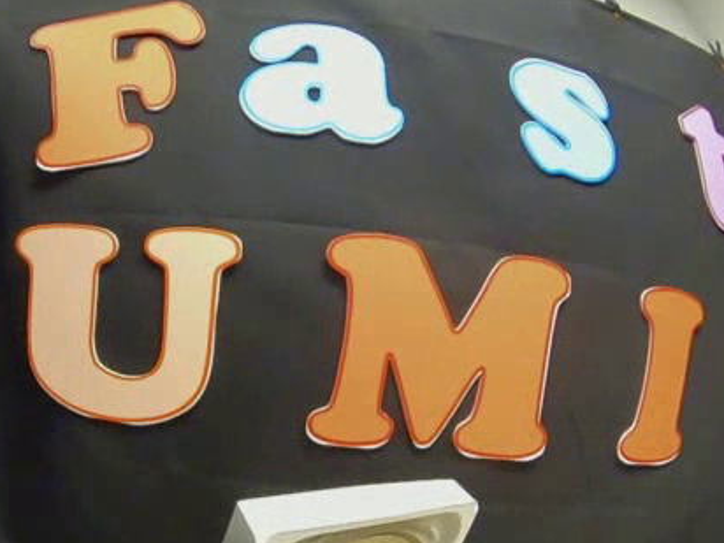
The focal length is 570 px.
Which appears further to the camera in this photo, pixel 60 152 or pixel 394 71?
pixel 394 71

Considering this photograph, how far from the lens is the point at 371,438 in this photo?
720mm

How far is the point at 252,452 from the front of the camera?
27.28 inches

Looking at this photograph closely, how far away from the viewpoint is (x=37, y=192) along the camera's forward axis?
0.679m

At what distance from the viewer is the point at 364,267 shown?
2.443 feet

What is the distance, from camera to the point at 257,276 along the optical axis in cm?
71.9

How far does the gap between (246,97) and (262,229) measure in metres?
0.219

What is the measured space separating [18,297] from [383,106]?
0.622 metres

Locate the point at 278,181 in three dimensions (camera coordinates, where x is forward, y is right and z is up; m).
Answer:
(0.746, -0.105, 0.134)

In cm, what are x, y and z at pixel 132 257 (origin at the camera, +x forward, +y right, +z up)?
(69.0, -29.7, 2.4)

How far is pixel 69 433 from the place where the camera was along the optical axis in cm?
66.1

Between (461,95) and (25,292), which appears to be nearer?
(25,292)

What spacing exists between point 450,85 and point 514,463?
0.605 meters

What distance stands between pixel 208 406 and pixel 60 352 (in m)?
0.219

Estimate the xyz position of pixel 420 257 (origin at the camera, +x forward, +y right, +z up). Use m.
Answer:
(0.763, 0.081, 0.023)

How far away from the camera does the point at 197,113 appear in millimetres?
739

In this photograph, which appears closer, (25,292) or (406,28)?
(25,292)

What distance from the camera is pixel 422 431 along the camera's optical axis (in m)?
0.734

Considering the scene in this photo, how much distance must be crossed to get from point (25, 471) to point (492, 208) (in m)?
0.828

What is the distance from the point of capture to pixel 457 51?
2.784 ft

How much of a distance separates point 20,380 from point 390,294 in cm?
54.4
